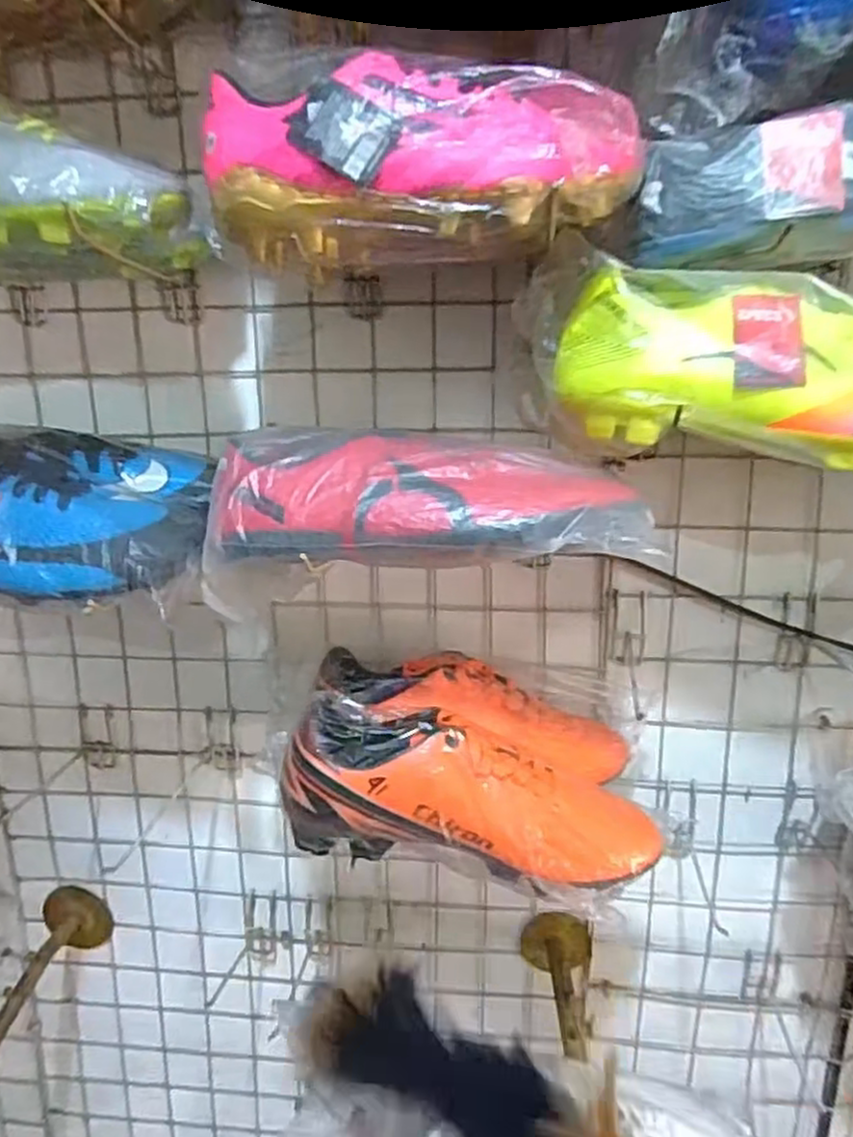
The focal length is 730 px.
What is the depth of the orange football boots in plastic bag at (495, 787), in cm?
54.0
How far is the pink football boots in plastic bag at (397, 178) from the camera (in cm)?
43.4
